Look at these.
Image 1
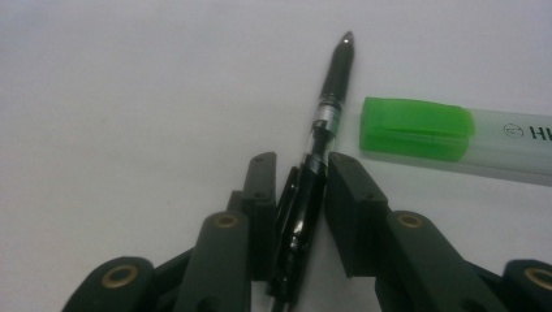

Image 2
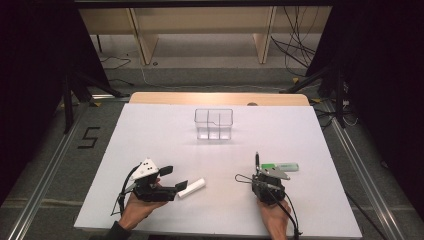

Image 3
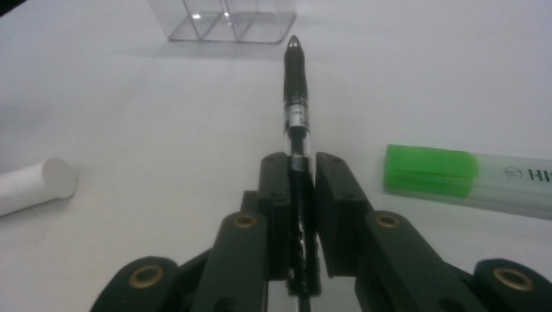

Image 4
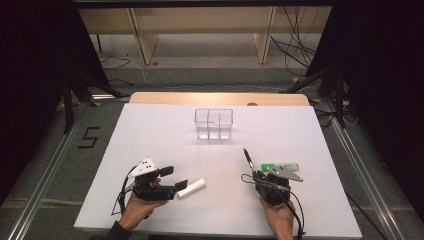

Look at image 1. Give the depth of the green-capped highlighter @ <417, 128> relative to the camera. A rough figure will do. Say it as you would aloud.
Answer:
four inches
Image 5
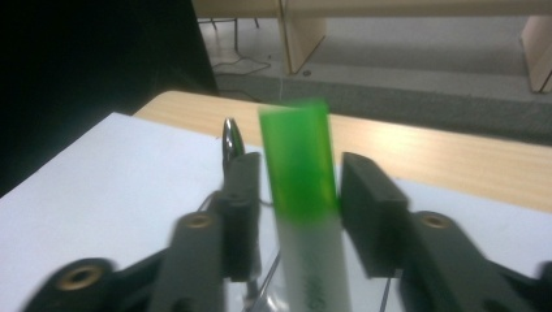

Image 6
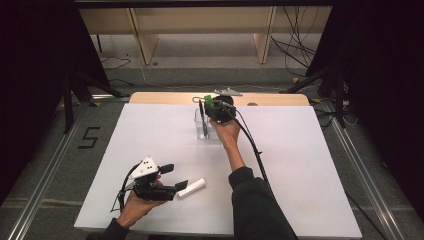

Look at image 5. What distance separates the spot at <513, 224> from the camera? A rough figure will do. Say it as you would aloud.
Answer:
eight inches
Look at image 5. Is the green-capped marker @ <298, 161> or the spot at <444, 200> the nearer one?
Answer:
the green-capped marker @ <298, 161>
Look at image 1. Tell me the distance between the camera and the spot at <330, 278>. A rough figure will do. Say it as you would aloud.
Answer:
four inches
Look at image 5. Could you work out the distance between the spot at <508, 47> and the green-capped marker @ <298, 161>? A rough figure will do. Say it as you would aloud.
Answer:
eighty-two inches
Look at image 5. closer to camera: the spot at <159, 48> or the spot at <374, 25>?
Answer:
the spot at <159, 48>
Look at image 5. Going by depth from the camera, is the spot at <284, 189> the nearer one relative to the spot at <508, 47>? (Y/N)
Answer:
Y
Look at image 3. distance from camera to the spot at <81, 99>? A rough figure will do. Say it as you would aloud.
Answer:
ten inches
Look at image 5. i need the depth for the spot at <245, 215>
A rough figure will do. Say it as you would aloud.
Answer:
three inches
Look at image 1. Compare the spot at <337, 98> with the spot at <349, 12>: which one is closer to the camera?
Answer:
the spot at <337, 98>
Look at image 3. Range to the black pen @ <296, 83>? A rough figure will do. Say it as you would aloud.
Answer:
five inches
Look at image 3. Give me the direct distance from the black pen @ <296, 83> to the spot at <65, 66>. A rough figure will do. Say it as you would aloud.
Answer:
eleven inches
